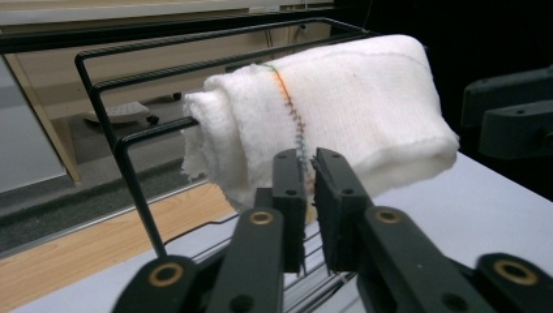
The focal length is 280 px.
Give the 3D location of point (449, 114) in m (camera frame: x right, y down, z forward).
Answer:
(0.791, -0.196, 1.292)

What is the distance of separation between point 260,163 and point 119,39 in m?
0.916

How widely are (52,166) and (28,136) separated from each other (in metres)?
0.163

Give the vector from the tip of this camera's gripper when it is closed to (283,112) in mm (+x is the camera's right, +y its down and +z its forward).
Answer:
(-7, -25, 1)

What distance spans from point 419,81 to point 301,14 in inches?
44.40

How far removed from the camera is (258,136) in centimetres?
10.2

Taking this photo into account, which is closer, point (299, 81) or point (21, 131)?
point (299, 81)

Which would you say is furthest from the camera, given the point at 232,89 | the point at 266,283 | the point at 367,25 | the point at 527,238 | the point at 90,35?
the point at 367,25

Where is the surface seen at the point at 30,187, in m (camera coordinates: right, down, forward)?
(-1.036, 0.128, 1.181)

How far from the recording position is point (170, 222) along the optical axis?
41.2 centimetres

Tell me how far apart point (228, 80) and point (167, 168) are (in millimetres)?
1397

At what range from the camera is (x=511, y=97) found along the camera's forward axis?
0.484ft

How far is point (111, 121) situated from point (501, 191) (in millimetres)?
1733

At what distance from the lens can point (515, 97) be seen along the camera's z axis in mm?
147

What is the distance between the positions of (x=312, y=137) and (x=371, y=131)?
32mm

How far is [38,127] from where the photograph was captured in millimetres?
1079

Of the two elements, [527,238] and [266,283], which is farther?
[527,238]

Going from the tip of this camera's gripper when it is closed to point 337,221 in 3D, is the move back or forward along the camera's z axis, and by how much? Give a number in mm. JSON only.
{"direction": "back", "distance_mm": 37}

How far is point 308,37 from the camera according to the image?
5.069 feet

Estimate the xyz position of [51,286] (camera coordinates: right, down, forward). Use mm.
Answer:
(-267, 153, 333)

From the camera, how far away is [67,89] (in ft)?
3.623

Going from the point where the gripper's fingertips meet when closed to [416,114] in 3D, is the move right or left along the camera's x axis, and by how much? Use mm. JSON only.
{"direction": "right", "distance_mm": 59}

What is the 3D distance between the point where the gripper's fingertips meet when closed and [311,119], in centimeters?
2.4

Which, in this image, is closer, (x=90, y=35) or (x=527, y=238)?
(x=527, y=238)

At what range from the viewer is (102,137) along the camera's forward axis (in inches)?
62.20

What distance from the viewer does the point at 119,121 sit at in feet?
5.256

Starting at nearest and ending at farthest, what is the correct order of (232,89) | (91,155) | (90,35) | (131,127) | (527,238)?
(232,89)
(527,238)
(90,35)
(91,155)
(131,127)
